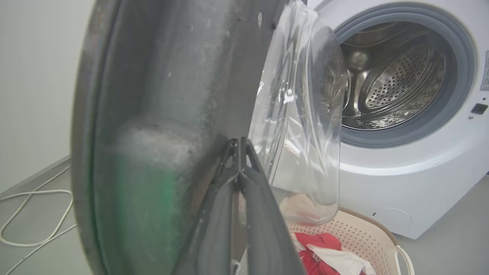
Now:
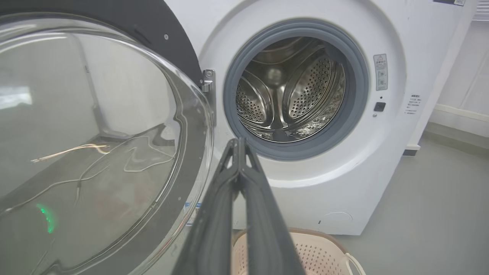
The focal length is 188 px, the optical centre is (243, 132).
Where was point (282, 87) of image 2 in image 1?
[364, 73]
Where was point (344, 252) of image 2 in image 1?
[395, 244]
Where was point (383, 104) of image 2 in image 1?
[485, 106]
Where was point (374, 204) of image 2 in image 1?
[442, 212]
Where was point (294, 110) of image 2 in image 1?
[372, 99]
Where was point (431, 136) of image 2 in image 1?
out of view
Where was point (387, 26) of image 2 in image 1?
out of view
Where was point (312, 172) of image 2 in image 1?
[381, 163]
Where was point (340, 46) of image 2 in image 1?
[448, 36]
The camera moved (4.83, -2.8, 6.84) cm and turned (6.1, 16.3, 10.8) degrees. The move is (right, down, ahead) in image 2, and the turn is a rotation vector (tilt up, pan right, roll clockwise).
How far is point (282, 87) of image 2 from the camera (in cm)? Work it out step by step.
Match in image 1: (364, 73)
Lens distortion: small
Without the rotation = (364, 73) rotated by (-6.1, -16.3, -10.8) degrees = (287, 86)
Parallax in x = 287 - 282 = 5 px, too small to triangulate
Depth by eye ≈ 80.8 cm
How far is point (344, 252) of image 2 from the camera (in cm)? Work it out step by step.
Match in image 1: (395, 244)
Lens distortion: too large to triangulate
Depth by eye ≈ 45.3 cm
